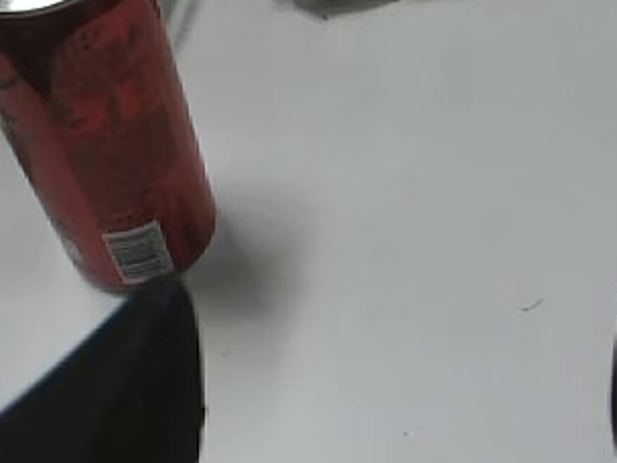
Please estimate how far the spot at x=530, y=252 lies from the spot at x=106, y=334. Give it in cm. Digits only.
27.6
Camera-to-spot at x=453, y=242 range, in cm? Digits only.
36.8
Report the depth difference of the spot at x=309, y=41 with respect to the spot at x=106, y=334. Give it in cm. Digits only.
32.5
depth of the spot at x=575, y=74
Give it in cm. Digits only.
40.7
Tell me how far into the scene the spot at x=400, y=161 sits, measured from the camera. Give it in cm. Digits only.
39.1
